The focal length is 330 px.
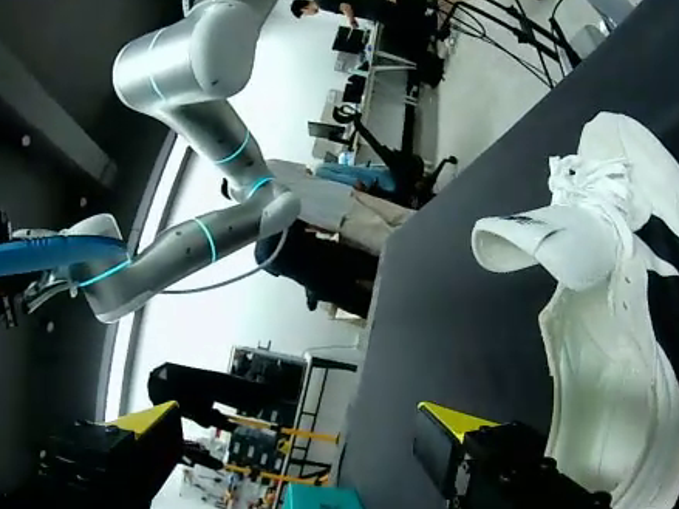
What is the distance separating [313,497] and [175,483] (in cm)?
332.2

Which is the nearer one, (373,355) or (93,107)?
(373,355)

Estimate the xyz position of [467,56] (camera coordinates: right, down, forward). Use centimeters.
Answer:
(122.8, -183.5, 245.2)

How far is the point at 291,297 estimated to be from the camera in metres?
3.185

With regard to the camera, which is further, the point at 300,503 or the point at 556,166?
the point at 300,503

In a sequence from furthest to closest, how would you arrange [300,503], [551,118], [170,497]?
[170,497], [300,503], [551,118]

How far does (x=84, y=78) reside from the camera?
202.4cm

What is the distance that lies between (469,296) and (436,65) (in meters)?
3.460

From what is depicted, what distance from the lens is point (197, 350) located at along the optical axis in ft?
9.617

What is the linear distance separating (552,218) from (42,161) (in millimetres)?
3145

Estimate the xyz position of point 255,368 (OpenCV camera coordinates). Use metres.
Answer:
(-0.704, 0.977, 2.605)

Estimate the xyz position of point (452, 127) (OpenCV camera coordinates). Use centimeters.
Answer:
(102.5, -113.8, 265.1)

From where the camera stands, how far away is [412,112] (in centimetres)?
387.5

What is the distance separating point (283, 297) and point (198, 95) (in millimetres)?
2927

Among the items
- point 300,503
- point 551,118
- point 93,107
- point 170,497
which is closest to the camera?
point 551,118

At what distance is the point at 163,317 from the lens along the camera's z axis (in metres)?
2.934

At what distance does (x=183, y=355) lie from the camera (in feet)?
9.507

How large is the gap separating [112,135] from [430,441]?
390.2cm

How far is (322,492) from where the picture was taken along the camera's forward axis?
1.887 feet

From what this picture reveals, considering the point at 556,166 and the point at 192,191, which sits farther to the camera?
the point at 192,191

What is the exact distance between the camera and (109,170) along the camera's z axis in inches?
97.26

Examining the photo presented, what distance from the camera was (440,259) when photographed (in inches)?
22.84

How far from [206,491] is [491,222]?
3847mm
